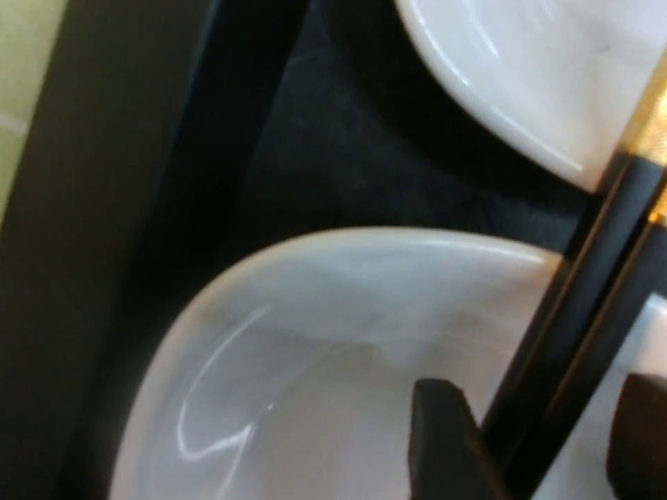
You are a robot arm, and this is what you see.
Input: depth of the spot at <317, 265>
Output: Roughly 110 millimeters
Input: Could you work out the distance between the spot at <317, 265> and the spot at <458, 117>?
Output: Roughly 43 millimeters
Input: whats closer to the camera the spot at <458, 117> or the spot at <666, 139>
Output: The spot at <666, 139>
